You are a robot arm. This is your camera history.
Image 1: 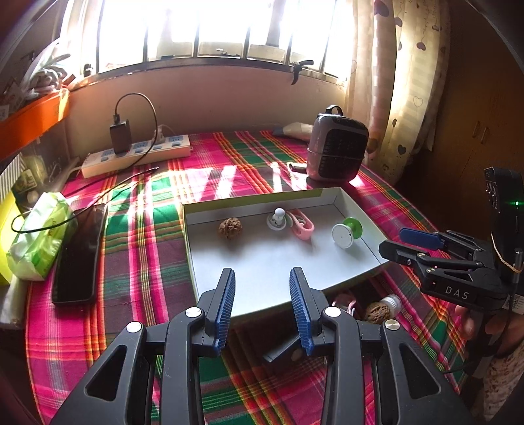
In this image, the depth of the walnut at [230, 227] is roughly twenty-three centimetres.
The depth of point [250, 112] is fifty-five centimetres.
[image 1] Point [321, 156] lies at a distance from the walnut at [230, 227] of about twenty-two centimetres.
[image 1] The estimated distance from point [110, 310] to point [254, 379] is sixteen centimetres.
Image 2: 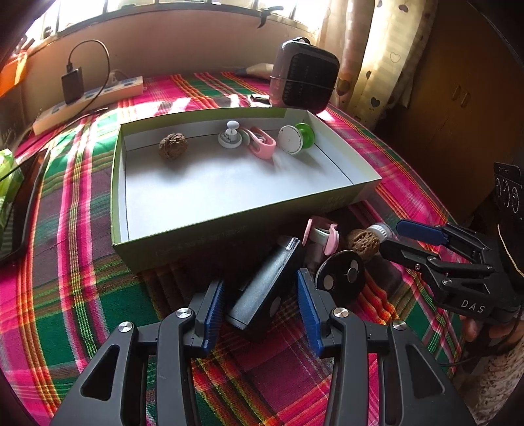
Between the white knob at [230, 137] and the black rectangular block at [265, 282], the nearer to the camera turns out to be the black rectangular block.
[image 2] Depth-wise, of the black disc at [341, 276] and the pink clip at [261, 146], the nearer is the black disc.
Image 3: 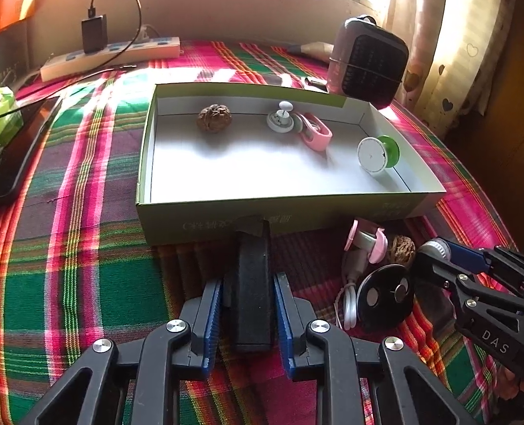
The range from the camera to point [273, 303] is ten centimetres.
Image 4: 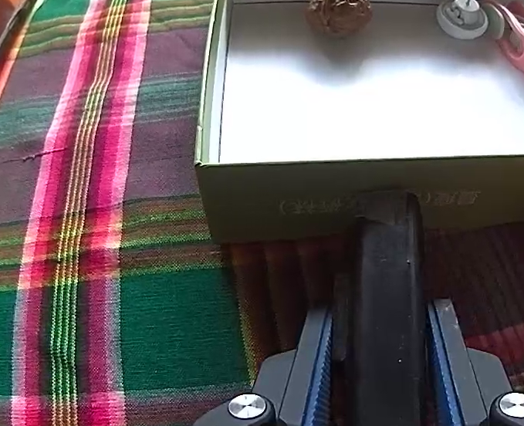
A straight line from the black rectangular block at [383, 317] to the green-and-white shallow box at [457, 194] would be five centimetres long.
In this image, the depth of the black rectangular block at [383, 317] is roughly eleven centimetres.
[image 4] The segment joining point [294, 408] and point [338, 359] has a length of three centimetres.
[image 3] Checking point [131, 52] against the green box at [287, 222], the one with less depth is the green box at [287, 222].
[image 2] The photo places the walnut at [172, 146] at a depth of sixteen centimetres.
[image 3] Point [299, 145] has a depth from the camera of twenty-two centimetres.
